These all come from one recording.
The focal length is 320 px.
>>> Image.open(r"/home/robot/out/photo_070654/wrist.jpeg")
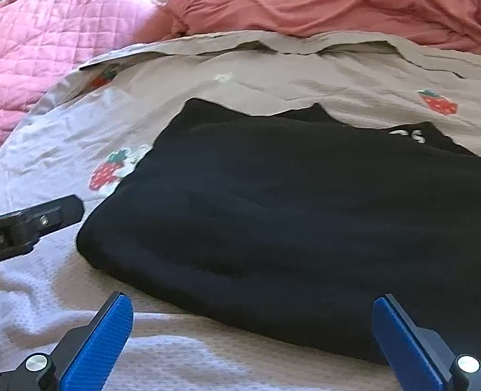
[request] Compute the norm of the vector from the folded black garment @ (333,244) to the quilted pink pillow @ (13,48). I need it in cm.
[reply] About 72.0 centimetres.
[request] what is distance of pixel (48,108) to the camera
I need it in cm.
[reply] Approximately 49.4 centimetres.
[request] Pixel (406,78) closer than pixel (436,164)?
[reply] No.
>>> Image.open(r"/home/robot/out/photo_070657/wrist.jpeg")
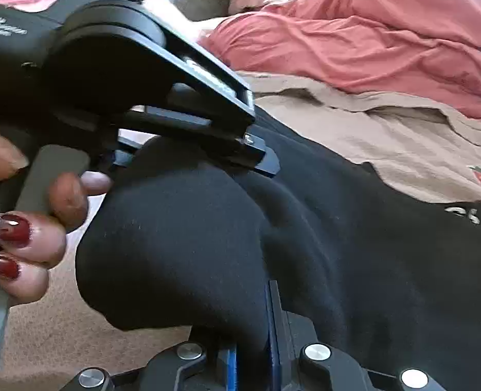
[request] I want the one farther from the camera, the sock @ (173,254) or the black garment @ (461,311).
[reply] The black garment, it's more distant.
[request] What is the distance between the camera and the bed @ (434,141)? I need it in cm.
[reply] About 37.0 centimetres.
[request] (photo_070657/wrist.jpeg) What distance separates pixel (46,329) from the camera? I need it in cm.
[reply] 16.4 centimetres from the camera.
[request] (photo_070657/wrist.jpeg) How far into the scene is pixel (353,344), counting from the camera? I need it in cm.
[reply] It's about 13.0 centimetres away.
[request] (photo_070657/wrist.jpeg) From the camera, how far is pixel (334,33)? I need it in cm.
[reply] About 50.1 centimetres from the camera.
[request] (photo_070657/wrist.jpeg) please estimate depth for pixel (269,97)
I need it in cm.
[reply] Estimated at 49.3 centimetres.
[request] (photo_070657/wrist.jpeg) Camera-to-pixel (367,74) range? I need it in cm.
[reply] Close to 47.1 centimetres.
